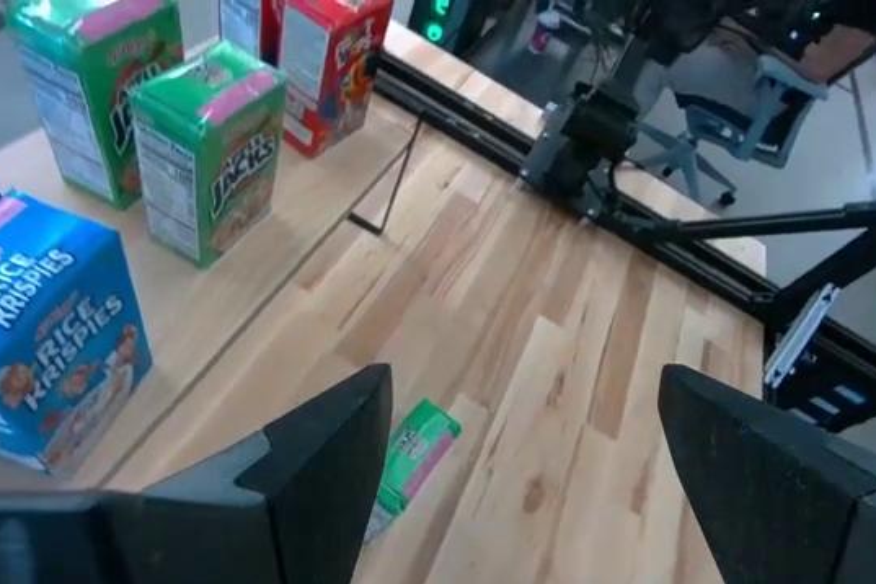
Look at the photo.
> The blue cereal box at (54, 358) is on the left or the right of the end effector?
left
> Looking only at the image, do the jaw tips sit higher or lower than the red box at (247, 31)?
Lower
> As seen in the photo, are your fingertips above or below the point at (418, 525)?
Above
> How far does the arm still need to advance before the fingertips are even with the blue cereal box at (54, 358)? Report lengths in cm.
9.0
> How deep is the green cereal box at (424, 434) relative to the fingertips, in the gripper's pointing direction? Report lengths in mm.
214
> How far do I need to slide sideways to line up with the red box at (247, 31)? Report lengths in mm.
184 to the left
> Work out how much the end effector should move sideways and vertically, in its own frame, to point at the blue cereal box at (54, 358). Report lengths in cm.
18.1 to the left, 3.8 down
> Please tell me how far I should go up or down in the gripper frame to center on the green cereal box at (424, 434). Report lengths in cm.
15.8 down
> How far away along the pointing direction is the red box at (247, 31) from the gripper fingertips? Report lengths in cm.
32.7
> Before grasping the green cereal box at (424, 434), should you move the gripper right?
No
